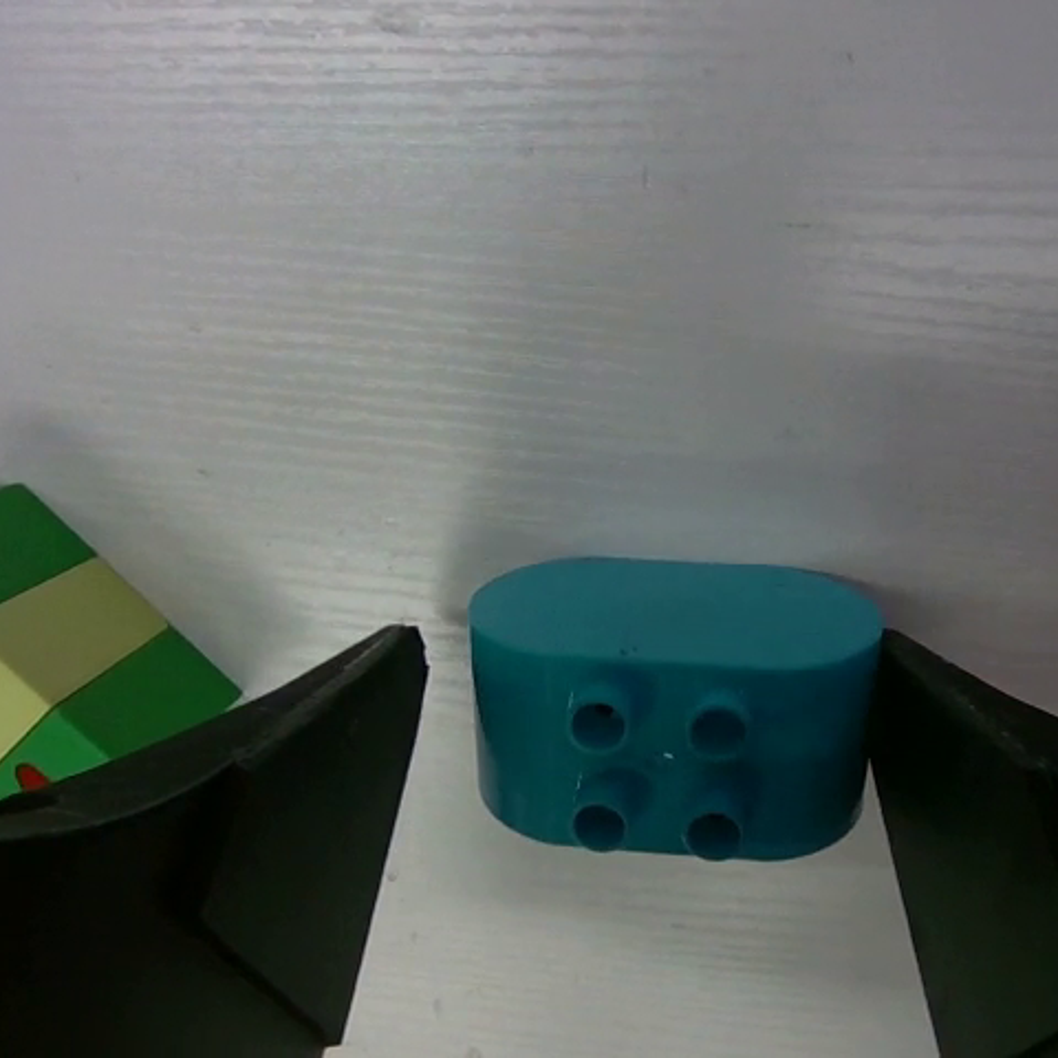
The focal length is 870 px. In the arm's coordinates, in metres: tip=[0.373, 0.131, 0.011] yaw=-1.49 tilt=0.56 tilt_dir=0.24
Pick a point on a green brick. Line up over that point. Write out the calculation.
Green brick: at (5, 541)
Spot straight below the gripper: (636, 647)
Error right in the picture ≈ -0.110 m
Error up in the picture ≈ 0.019 m
Picture right, in the arm's axes = (cos(yaw), sin(yaw)) = (cos(-1.49), sin(-1.49)) = (0.081, -0.997)
Picture up, in the arm's axes = (-sin(yaw), cos(yaw)) = (0.997, 0.081)
Move = error right * picture right + error up * picture up = -0.110 * (0.081, -0.997) + 0.019 * (0.997, 0.081) = (0.010, 0.111) m
Target = tip + move = (0.373, 0.131) + (0.010, 0.111) = (0.383, 0.242) m
Distance to move = sqrt(0.010^2 + 0.111^2) = 0.111 m
Lined up already (within 0.02 m)? 0.111 >= 0.02, so no
